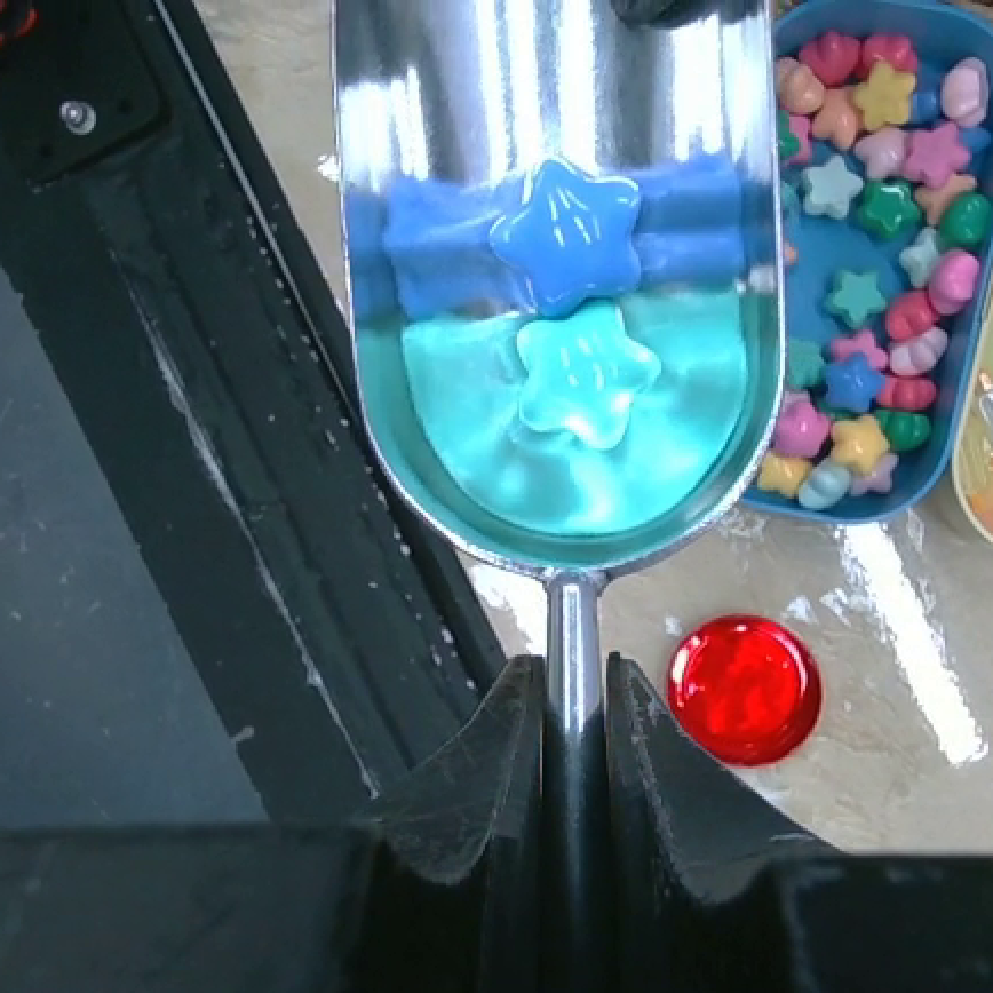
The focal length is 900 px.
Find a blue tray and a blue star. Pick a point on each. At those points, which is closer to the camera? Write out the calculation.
Blue tray: at (840, 241), depth: about 36.0 cm
Blue star: at (566, 239), depth: about 11.6 cm
Compare the depths: 11.6 < 36.0
Closer to the camera: blue star
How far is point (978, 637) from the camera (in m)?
0.38
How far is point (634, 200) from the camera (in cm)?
11.7
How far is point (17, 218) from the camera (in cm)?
38.9
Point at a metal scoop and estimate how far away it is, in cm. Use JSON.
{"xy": [461, 92], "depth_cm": 11.7}
